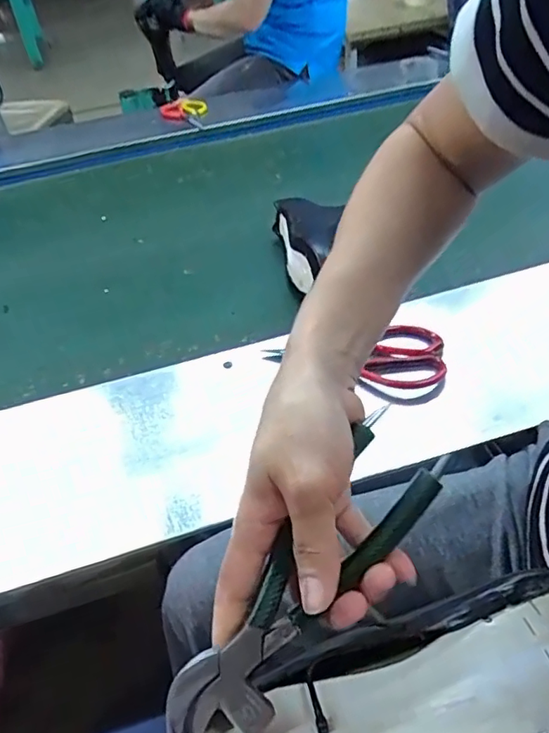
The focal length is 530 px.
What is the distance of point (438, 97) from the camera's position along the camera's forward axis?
1.180 ft

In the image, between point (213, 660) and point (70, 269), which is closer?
point (213, 660)

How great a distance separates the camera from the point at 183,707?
237 mm

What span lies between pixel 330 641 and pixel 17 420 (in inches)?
18.60

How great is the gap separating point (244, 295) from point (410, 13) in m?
1.627

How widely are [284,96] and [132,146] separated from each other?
1.561 feet

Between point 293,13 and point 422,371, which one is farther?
point 293,13

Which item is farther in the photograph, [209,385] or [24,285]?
[24,285]

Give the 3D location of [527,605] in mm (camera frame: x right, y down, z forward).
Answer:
(138, 131, 290)

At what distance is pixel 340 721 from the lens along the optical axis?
0.252 meters

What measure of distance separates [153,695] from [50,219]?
89.6 cm

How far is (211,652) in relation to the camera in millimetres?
253

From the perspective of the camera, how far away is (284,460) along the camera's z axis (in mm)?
245

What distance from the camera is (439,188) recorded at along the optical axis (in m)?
0.357

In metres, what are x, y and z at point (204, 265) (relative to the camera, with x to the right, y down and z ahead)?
(-0.116, -0.164, 0.878)

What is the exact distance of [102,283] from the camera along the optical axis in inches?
33.66

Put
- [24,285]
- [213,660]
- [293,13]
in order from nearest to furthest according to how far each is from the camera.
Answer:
[213,660]
[24,285]
[293,13]

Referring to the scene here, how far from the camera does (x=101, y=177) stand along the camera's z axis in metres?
1.120

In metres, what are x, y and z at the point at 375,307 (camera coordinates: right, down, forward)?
(0.060, -0.034, 0.319)

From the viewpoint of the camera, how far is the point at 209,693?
0.240 m

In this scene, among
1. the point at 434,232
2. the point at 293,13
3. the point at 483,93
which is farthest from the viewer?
the point at 293,13

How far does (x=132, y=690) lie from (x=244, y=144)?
1.124 meters

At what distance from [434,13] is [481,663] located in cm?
224.0
